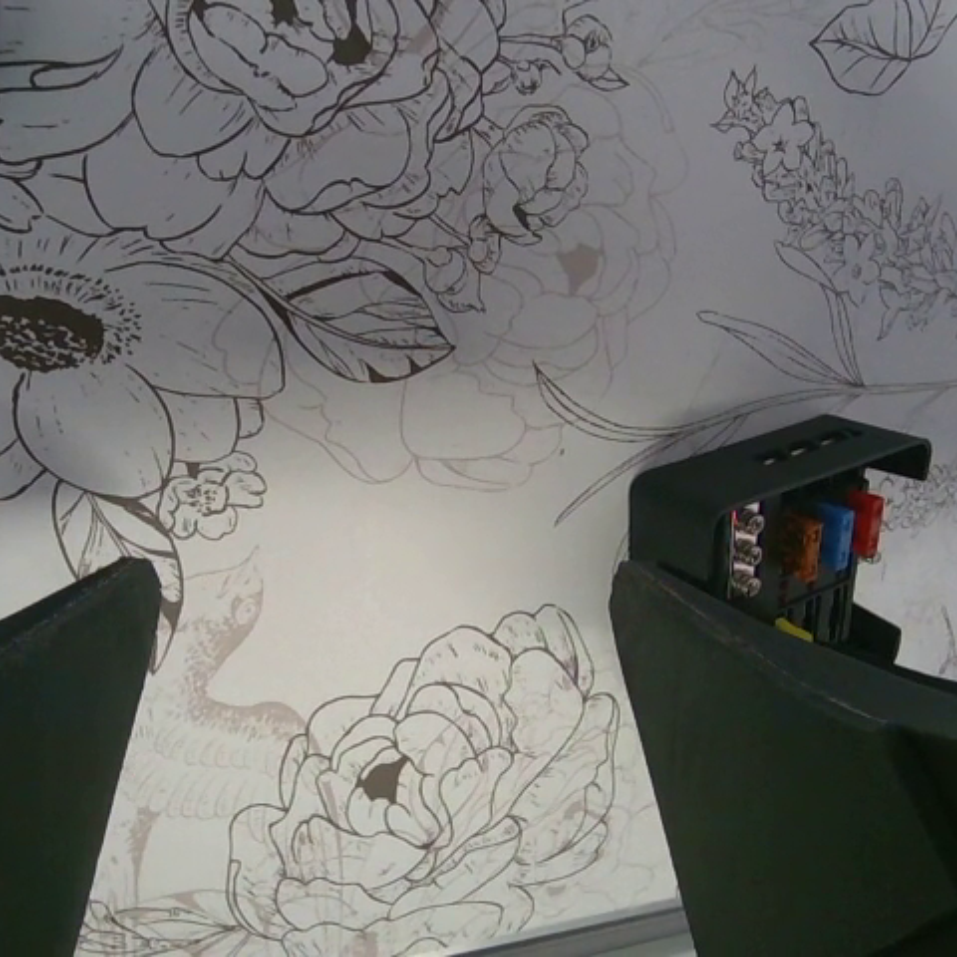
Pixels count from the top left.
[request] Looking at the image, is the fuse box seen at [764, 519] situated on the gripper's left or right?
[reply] right
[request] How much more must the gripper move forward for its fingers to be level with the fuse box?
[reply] 5 centimeters
